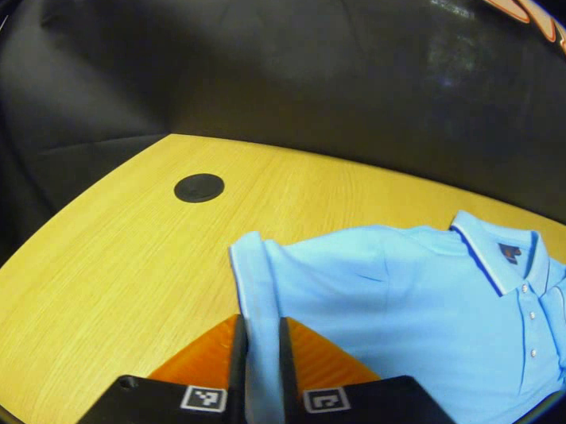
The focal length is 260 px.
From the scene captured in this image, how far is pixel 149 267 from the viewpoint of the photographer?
161mm

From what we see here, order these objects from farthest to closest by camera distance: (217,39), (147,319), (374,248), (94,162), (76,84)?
1. (94,162)
2. (76,84)
3. (217,39)
4. (374,248)
5. (147,319)

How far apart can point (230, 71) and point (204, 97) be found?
0.180 feet

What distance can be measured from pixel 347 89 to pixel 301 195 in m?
0.143

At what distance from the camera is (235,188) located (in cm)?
24.5

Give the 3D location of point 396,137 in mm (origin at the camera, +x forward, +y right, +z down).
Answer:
(267, 134, -99)

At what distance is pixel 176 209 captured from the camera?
21.6cm

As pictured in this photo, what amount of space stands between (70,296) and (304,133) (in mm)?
305

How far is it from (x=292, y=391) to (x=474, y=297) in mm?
176

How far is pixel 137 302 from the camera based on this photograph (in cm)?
13.7

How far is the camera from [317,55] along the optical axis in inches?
8.51

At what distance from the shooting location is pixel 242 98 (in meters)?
0.275

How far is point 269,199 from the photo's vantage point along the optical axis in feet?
0.771

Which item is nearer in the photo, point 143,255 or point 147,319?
point 147,319

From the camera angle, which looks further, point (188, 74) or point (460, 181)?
point (460, 181)

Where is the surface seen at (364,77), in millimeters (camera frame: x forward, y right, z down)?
(224, 88, -161)

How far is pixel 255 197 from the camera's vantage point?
9.33 inches

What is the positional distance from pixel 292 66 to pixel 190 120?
0.540 feet

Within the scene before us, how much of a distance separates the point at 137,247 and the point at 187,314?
79 millimetres

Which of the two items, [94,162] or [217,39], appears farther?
[94,162]

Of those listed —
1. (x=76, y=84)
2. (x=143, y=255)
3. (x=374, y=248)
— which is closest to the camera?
(x=143, y=255)

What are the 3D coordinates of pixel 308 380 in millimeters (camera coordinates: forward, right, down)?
(77, 11, 74)

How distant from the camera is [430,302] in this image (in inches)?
6.09
